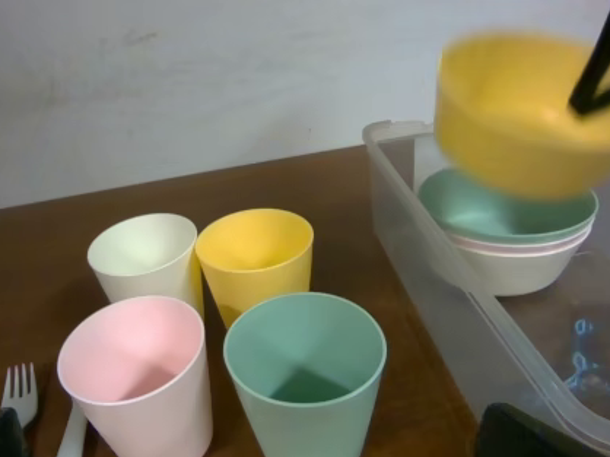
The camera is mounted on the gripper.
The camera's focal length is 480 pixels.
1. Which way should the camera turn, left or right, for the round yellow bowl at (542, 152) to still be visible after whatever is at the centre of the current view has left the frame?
Right
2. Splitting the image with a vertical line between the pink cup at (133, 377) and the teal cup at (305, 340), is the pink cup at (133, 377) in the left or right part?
Left
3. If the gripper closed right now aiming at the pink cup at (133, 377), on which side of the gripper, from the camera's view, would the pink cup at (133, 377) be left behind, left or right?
Left
